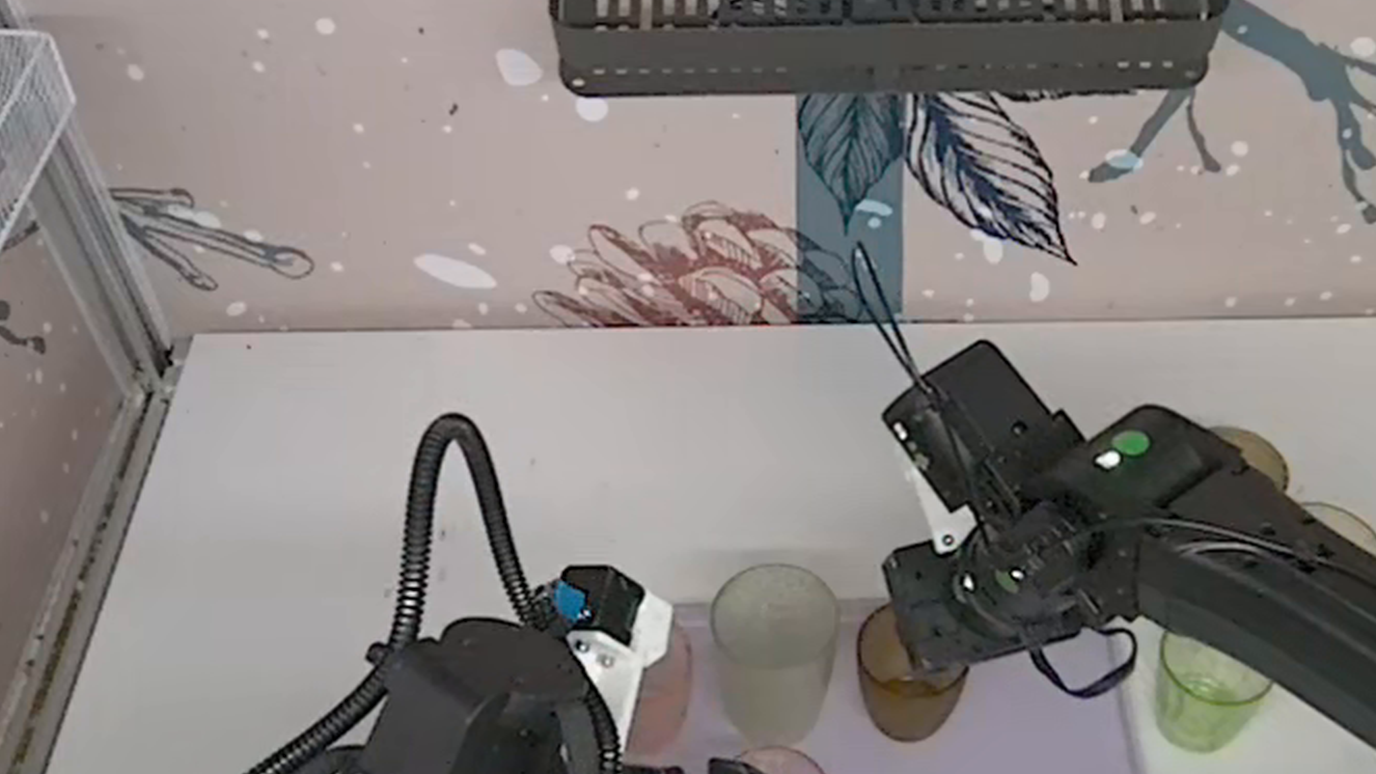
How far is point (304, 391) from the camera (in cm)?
121.8
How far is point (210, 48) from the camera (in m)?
1.068
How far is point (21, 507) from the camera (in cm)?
114.7
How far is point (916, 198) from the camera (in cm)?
118.0
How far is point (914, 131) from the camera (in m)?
1.140
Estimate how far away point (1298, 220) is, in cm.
119.2
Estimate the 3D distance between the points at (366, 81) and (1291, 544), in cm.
78.1
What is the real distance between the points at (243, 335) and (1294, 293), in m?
0.871
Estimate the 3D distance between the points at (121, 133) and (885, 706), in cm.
70.0
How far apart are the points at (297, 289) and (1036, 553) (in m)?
0.801
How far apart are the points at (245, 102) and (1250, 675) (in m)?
0.835
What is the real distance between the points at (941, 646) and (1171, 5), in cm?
44.7
